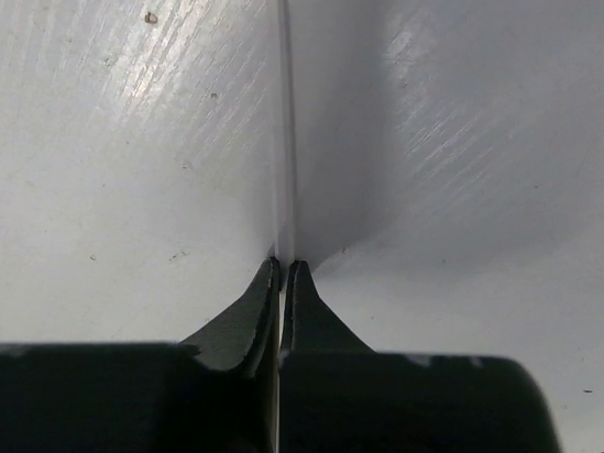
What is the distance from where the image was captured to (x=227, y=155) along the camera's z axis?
4.55 inches

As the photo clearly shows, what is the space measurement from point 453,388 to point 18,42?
115 millimetres

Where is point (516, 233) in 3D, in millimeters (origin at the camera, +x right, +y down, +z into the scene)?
(65, 2, 129)

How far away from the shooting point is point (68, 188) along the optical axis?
4.94 inches

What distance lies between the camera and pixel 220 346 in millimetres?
76

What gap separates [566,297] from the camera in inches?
5.76

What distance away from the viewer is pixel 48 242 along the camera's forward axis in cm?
14.0

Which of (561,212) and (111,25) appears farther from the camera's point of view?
(561,212)

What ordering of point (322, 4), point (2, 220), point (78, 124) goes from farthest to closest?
point (2, 220), point (78, 124), point (322, 4)

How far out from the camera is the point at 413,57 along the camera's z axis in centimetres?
9.6

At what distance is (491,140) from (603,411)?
16.4cm

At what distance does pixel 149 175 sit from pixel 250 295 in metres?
0.046

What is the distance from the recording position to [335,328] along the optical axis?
0.288 ft

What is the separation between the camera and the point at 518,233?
5.07 inches

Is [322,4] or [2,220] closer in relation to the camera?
[322,4]

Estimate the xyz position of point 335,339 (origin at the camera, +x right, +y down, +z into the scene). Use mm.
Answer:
(6, 21, 82)

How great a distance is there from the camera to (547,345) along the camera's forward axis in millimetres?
165

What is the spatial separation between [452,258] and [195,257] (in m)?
0.083

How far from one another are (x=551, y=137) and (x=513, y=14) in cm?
3.4

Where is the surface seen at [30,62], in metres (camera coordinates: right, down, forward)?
(-0.065, -0.039, 0.101)

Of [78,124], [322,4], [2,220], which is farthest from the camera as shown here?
[2,220]

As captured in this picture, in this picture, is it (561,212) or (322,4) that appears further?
(561,212)

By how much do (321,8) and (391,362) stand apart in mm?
81
